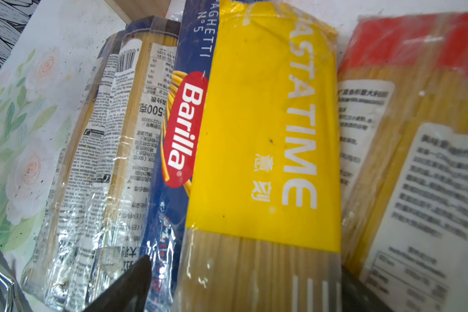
> A person stands across from the camera looking straight at it. To that person, is the outer slim pack located at column 170, row 190 on the left or right side of the yellow-ended pack located at column 260, row 260?
right
> If the items were listed from top to bottom as they appear in the image, would the yellow-ended pack located at column 260, row 260 come before the outer slim pack located at column 170, row 190?
no
> Suppose a bug flipped the camera feed horizontally. Would the yellow-ended pack located at column 260, row 260 then show up to the right or left of the outer slim pack located at column 170, row 190?
left
